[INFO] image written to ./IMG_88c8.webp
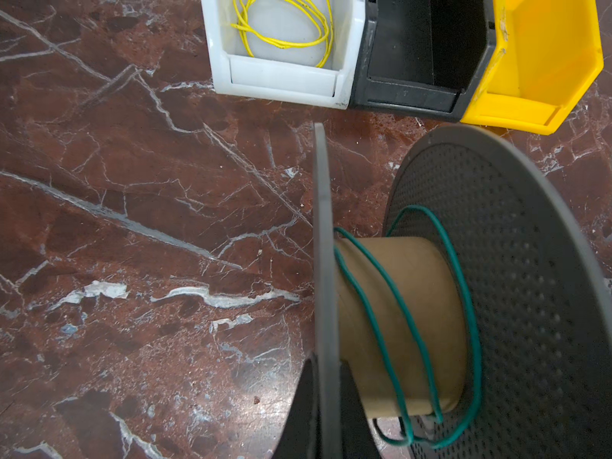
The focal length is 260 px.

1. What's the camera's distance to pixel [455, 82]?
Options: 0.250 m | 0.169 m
0.250 m
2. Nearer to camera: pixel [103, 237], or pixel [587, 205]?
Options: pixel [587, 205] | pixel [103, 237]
pixel [103, 237]
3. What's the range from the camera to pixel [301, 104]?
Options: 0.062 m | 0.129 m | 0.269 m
0.269 m
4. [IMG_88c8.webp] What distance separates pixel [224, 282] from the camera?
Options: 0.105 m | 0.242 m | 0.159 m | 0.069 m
0.242 m
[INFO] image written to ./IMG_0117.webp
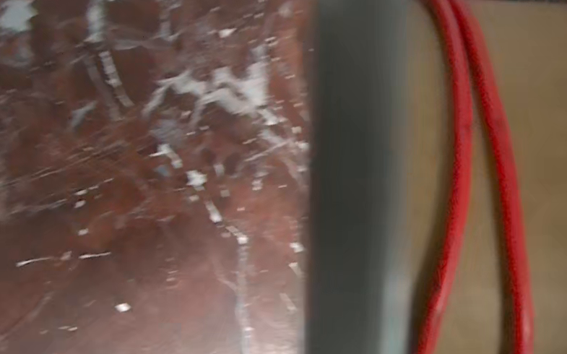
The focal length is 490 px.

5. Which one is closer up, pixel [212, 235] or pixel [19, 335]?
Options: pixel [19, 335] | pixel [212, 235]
pixel [19, 335]
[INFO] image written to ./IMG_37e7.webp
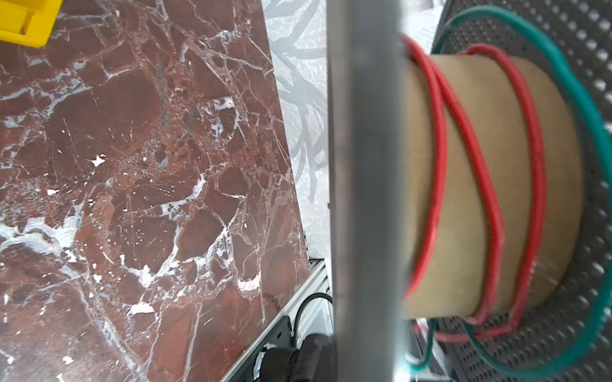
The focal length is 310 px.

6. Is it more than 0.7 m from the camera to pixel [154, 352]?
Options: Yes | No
No
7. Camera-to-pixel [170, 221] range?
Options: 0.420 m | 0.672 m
0.420 m
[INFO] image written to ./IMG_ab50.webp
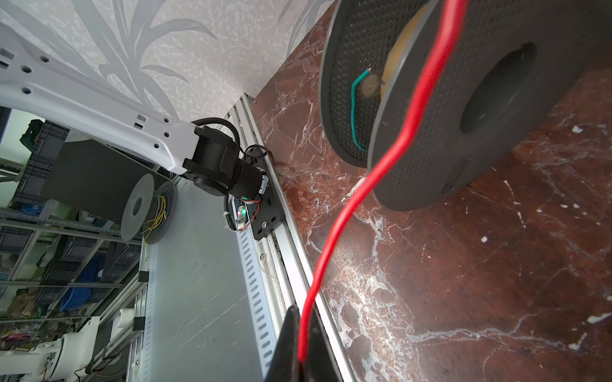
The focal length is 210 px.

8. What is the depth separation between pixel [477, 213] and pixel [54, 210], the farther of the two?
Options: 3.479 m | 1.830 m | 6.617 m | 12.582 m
1.830 m
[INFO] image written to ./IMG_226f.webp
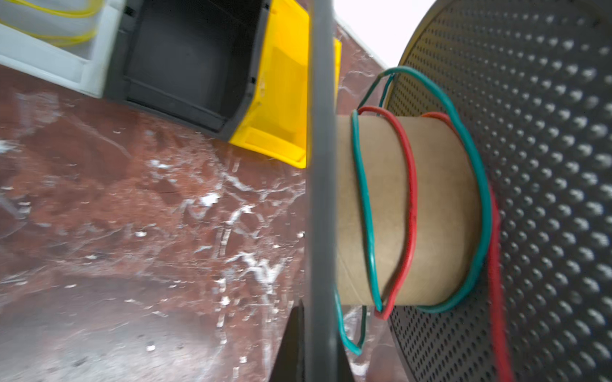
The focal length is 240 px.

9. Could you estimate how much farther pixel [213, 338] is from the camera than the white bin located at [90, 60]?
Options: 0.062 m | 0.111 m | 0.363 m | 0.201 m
0.111 m
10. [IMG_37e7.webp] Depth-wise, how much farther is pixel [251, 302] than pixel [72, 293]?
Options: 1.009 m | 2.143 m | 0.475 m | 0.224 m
0.224 m
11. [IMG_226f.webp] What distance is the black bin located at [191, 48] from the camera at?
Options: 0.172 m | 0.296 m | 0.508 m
0.296 m
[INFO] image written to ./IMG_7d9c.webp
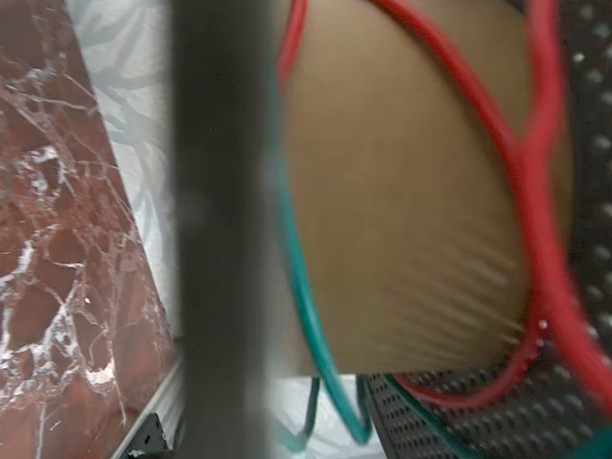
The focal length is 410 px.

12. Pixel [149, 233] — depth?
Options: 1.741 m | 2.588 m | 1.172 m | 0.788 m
0.788 m
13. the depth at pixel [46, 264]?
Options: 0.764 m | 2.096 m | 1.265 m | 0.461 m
0.461 m
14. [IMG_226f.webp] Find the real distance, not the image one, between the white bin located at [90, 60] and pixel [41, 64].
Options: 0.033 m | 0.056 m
0.033 m
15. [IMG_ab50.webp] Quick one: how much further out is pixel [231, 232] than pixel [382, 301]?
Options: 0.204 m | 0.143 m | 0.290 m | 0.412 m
0.204 m
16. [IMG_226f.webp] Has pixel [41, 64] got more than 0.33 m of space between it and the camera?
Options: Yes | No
No
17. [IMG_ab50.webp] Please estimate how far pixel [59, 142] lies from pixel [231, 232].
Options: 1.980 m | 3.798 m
1.980 m
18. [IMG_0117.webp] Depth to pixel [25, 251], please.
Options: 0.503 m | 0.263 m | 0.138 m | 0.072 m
0.263 m
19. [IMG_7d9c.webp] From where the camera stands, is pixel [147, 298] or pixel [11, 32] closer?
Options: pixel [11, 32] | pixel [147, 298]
pixel [11, 32]
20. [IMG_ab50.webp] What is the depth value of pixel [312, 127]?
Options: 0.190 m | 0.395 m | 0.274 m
0.395 m
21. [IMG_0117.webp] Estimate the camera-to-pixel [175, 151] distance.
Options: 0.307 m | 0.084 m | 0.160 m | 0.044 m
0.307 m
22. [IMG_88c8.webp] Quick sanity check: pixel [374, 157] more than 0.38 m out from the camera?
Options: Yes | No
No
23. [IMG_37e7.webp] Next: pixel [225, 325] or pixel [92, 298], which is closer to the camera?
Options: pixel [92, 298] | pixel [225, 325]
pixel [92, 298]
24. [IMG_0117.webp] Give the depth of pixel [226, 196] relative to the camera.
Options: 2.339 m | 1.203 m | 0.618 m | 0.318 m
0.318 m
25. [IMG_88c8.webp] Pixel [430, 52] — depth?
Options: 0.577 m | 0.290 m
0.290 m
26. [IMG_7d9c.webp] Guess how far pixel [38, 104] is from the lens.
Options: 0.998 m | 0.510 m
0.510 m
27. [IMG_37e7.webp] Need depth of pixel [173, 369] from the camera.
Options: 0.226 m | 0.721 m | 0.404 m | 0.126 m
0.404 m
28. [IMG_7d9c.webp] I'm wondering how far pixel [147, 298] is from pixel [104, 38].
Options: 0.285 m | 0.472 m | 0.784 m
0.472 m
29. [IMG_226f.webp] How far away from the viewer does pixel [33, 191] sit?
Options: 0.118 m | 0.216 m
0.216 m
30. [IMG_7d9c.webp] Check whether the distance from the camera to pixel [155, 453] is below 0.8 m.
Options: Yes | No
Yes
